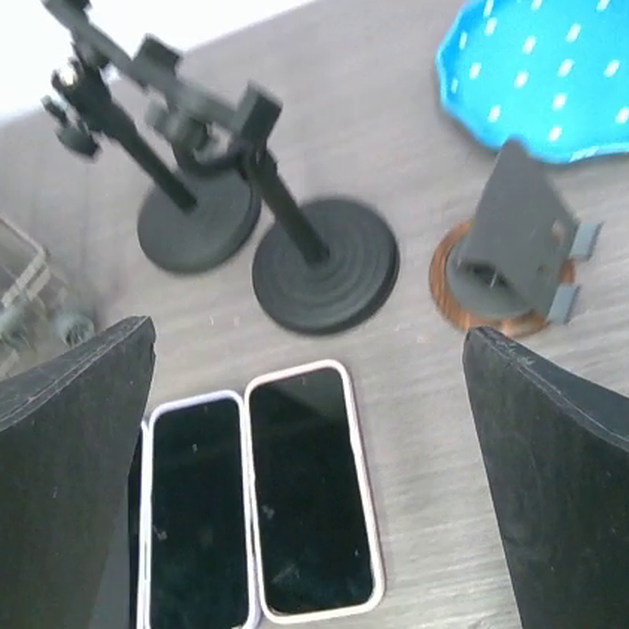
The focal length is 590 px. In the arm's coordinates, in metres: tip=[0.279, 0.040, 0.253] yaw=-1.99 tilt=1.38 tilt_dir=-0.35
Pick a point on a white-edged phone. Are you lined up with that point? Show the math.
White-edged phone: at (312, 509)
Spot straight below the gripper: (445, 479)
Gap right in the picture ≈ -0.080 m
Gap up in the picture ≈ -0.015 m
Picture right, in the arm's axes = (cos(yaw), sin(yaw)) = (cos(-1.99), sin(-1.99)) = (-0.407, -0.913)
Picture up, in the arm's axes = (-sin(yaw), cos(yaw)) = (0.913, -0.407)
Move = gap right · picture right + gap up · picture up = -0.080 · (-0.407, -0.913) + (-0.015) · (0.913, -0.407) = (0.019, 0.079) m
Goal = tip + move = (0.279, 0.040) + (0.019, 0.079) = (0.298, 0.119) m
Distance to move = √(0.019² + 0.079²) = 0.081 m
Lined up (within 0.02 m)? 0.081 ≥ 0.02, so no
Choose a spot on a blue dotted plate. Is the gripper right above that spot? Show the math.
Blue dotted plate: at (588, 51)
Spot straight below the gripper: (445, 479)
Gap right in the picture ≈ 0.139 m
Gap up in the picture ≈ 0.302 m
Picture right, in the arm's axes = (cos(yaw), sin(yaw)) = (cos(-1.99), sin(-1.99)) = (-0.407, -0.913)
Picture up, in the arm's axes = (-sin(yaw), cos(yaw)) = (0.913, -0.407)
Move = gap right · picture right + gap up · picture up = 0.139 · (-0.407, -0.913) + 0.302 · (0.913, -0.407) = (0.219, -0.250) m
Goal = tip + move = (0.279, 0.040) + (0.219, -0.250) = (0.498, -0.210) m
Distance to move = √(0.219² + (-0.250)²) = 0.332 m
Lined up (within 0.02 m)? 0.332 ≥ 0.02, so no
